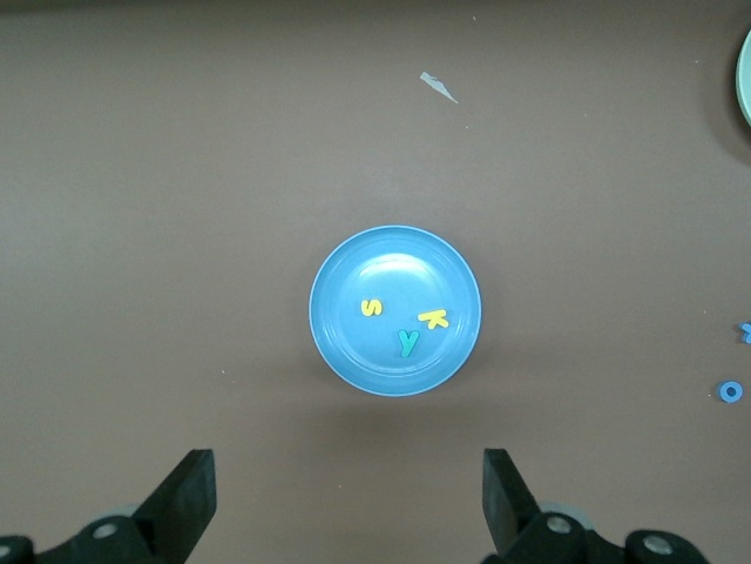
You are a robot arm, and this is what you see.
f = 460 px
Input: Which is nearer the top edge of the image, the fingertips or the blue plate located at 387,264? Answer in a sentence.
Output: The blue plate located at 387,264 is nearer the top of the image than the fingertips.
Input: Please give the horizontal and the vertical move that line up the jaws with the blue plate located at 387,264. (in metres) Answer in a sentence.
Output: Centering the claw on the blue plate located at 387,264 means moving it 0.020 metres right and 0.055 metres up.
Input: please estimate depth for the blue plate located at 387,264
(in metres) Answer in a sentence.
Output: The depth at the blue plate located at 387,264 is 0.539 metres.
